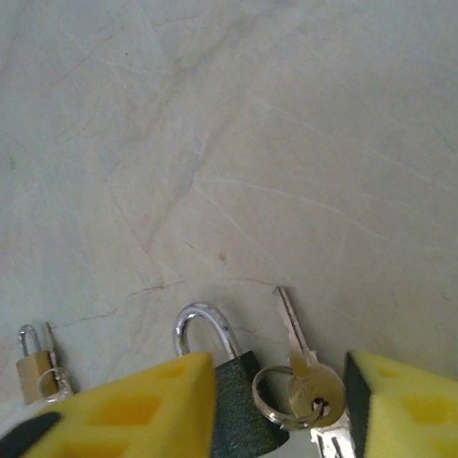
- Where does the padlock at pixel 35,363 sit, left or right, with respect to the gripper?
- left
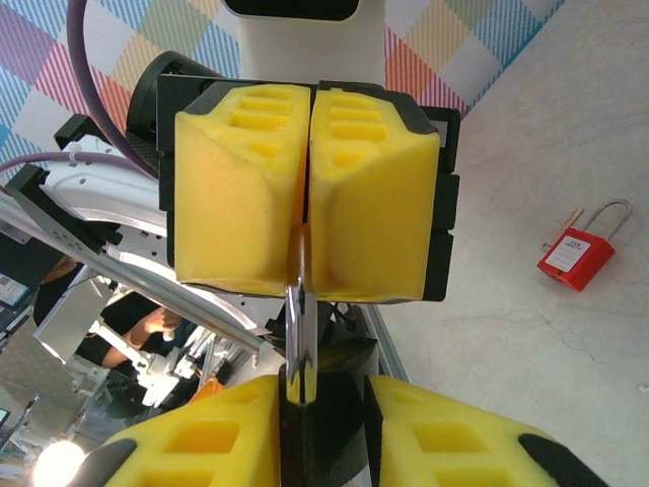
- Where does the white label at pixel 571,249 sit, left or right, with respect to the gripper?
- right
